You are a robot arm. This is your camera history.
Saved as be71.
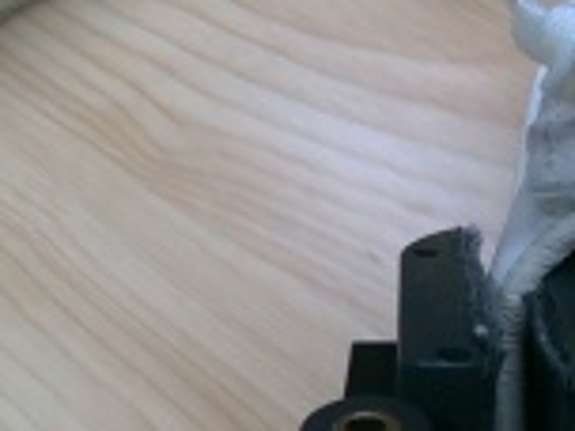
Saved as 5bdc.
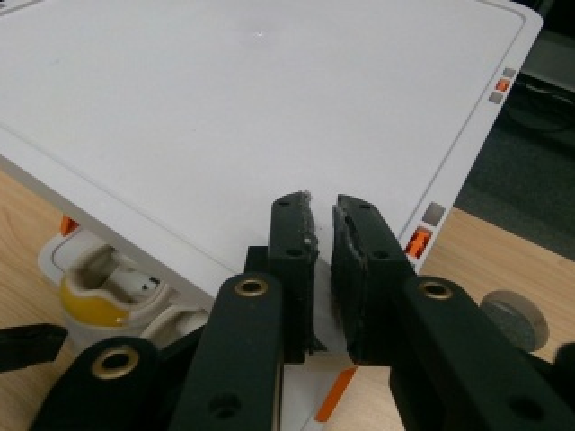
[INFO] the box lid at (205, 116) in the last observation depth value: 15.2 centimetres
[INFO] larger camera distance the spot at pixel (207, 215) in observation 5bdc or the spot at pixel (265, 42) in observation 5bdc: The spot at pixel (265, 42) in observation 5bdc
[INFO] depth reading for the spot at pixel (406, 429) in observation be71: 7.2 centimetres
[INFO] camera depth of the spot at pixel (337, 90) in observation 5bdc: 16.9 centimetres
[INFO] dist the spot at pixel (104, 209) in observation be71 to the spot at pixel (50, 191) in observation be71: 1.5 centimetres
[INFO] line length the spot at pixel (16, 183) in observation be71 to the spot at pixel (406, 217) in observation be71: 9.5 centimetres
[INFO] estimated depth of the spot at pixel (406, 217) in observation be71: 18.5 centimetres
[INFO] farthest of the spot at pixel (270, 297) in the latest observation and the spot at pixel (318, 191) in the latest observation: The spot at pixel (318, 191) in the latest observation
